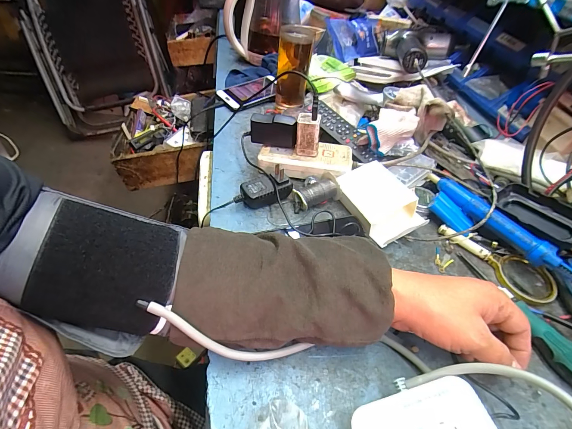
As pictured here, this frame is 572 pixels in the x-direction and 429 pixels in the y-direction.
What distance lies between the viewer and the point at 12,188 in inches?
8.18

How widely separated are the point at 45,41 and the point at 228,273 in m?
1.932

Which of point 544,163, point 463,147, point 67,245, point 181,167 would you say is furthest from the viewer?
point 181,167

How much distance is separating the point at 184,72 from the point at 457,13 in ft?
4.717

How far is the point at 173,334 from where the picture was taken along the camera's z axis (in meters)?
0.269

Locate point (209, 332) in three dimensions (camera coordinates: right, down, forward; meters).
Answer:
(-0.067, 0.104, 0.264)

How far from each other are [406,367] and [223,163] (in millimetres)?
387

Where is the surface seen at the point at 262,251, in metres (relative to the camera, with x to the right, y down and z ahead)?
(-0.022, 0.035, 0.283)

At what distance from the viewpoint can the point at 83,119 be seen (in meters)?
1.774

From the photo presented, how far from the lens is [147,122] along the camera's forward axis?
874mm

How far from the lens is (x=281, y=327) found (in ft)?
0.867

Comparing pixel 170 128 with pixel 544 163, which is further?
pixel 170 128

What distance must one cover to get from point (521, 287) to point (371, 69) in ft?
1.934

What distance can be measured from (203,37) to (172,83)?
66.2cm

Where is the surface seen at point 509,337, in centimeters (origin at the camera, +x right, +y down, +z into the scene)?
(21.4, 11.8, 28.9)

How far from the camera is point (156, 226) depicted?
28.0cm

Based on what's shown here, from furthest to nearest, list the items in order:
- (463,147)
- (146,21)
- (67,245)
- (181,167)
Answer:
1. (146,21)
2. (181,167)
3. (463,147)
4. (67,245)

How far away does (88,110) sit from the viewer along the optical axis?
5.872ft

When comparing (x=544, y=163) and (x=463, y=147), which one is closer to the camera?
(x=544, y=163)

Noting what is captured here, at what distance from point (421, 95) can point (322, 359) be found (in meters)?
0.468

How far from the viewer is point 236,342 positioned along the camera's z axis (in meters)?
0.269

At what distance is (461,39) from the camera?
0.781 m

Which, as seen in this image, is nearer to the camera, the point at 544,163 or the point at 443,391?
the point at 443,391
